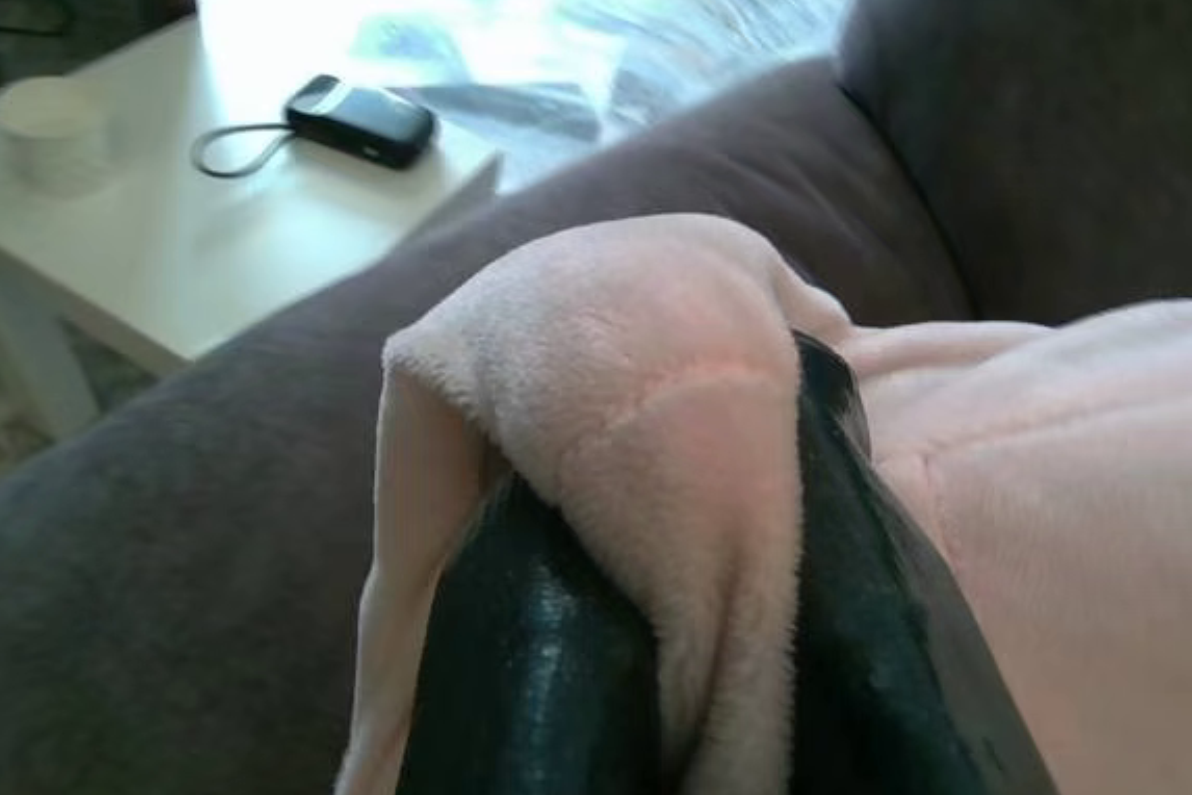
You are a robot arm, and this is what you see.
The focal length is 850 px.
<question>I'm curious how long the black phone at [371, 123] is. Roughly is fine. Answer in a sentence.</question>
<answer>Along its longest axis, the black phone at [371, 123] measures 12 cm.</answer>
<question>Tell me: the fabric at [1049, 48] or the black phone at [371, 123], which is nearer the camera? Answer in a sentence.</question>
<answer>Of the black phone at [371, 123] and the fabric at [1049, 48], the one nearer the lens is the fabric.</answer>
